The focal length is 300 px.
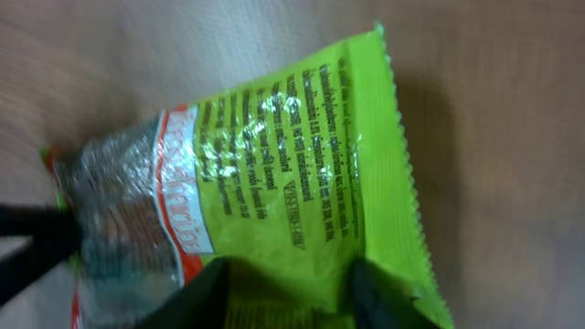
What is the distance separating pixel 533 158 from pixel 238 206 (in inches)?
3.27

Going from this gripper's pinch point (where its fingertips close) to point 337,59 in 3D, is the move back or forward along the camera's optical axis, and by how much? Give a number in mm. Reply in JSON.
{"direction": "back", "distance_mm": 17}

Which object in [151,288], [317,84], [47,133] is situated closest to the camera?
[317,84]

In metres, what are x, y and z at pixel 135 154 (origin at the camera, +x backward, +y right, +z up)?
(-0.103, -0.054, 0.003)

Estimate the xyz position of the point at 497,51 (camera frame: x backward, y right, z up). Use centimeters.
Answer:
(-8.1, 5.8, 3.1)

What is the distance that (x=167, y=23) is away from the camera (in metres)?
0.120

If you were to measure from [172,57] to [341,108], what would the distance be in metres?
0.080

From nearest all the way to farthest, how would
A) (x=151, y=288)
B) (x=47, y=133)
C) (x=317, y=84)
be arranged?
(x=317, y=84)
(x=151, y=288)
(x=47, y=133)

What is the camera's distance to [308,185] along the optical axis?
0.265ft

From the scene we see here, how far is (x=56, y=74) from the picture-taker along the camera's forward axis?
14.6cm

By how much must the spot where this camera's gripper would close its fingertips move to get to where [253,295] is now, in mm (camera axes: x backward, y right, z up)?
(2, -11, -7)

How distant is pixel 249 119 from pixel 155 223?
5.0 centimetres

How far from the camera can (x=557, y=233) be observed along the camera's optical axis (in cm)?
8.0

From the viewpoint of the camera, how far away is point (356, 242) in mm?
83

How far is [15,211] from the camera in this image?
0.384ft

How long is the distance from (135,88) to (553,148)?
0.149m

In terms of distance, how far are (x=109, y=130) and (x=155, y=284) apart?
0.074 m

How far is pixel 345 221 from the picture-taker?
0.082 m

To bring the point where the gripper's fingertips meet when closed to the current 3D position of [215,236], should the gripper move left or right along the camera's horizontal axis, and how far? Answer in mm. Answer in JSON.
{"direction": "left", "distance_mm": 23}

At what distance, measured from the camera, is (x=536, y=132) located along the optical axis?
0.080 m

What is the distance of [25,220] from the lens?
11.8 centimetres

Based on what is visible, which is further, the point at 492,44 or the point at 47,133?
the point at 47,133

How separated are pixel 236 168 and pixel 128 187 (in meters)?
0.047

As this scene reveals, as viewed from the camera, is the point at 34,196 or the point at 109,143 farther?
the point at 34,196

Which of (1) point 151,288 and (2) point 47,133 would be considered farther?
(2) point 47,133

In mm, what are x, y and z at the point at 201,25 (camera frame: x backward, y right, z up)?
(-114, -34, 54)

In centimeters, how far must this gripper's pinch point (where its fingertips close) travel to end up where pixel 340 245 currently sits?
2.2
